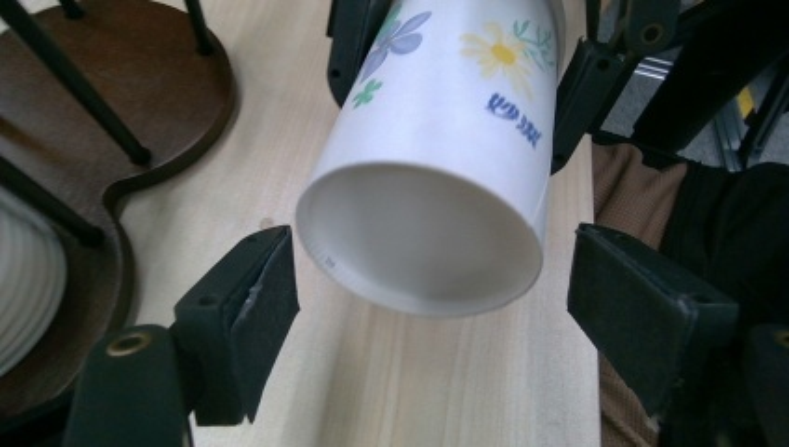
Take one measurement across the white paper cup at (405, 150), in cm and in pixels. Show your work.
Real size ≈ 4.6 cm
Opposite edges: (326, 144), (549, 163)
Apparent size = √((549 − 326)² + (163 − 144)²) = 224 px
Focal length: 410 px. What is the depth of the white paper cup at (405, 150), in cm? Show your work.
Distance = focal length × real size ÷ apparent size = 410 × 4.6 ÷ 224 = 8.4 cm
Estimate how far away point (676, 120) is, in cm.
39.6
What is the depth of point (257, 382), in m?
0.078
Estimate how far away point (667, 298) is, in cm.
6.2
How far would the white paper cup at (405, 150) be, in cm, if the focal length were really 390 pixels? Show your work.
Distance = focal length × real size ÷ apparent size = 390 × 4.6 ÷ 224 = 8.0 cm
